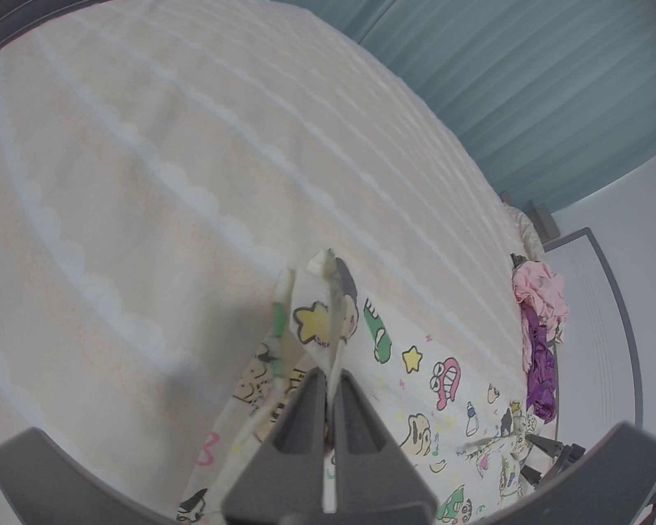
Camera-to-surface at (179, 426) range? approx. 7.2 centimetres
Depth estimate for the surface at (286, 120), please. approx. 19.2 centimetres
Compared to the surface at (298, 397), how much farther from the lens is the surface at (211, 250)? approx. 4.7 centimetres
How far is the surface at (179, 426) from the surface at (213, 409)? approx. 1.9 centimetres
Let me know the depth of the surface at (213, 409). approx. 8.4 centimetres
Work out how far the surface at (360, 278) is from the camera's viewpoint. approx. 16.9 centimetres
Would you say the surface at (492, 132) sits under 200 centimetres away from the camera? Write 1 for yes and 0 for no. 1
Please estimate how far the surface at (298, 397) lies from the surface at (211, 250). approx. 9.2 centimetres
